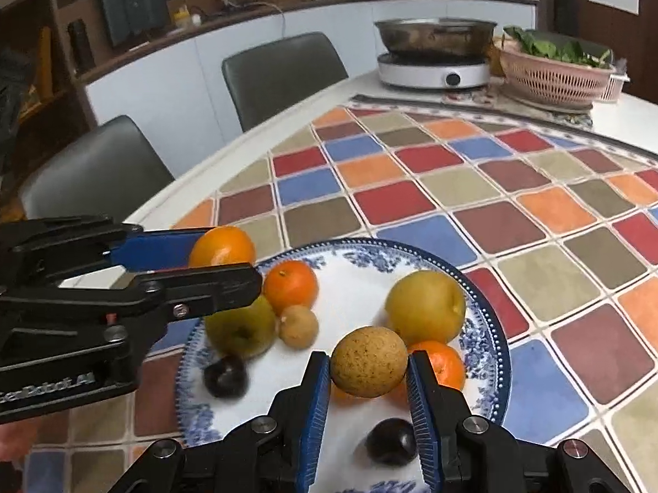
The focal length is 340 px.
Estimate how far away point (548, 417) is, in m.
0.167
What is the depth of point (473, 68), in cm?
54.6
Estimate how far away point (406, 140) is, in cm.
43.7
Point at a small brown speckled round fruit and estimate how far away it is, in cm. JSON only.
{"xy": [367, 363], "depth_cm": 11.2}
